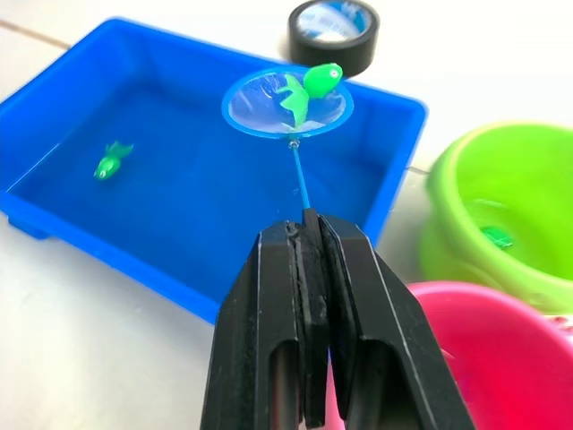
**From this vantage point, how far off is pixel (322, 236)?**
It's roughly 82mm from the lens.

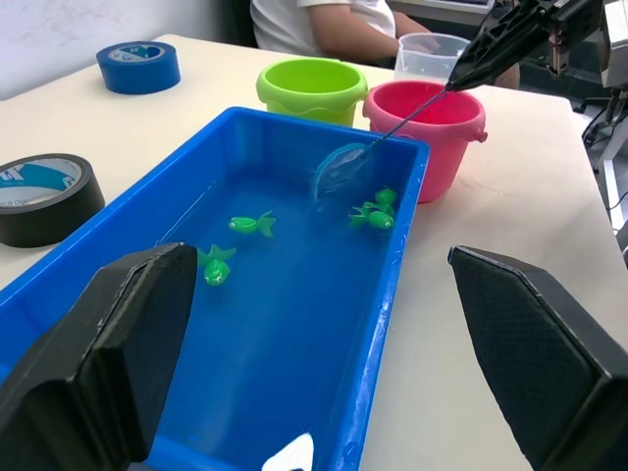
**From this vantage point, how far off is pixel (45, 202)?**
It's roughly 295mm from the lens.

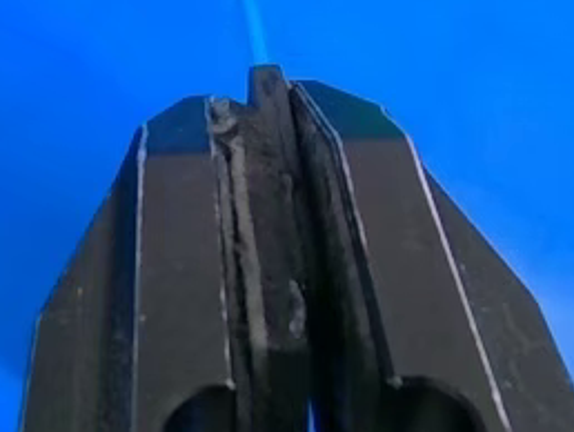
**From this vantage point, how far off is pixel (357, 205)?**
It's roughly 69mm from the lens.

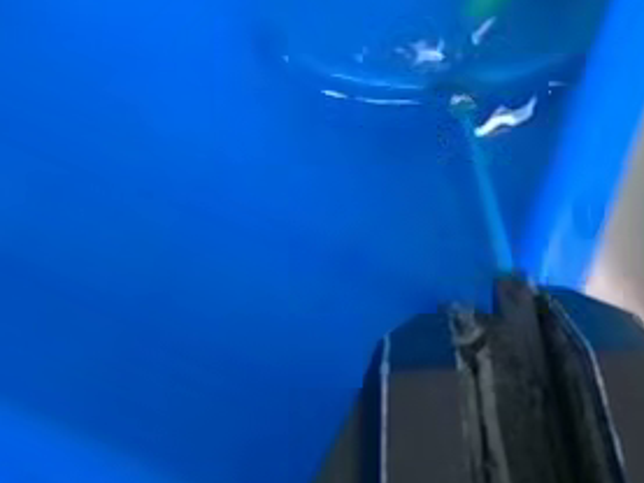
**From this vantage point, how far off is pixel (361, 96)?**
It's roughly 187mm from the lens.

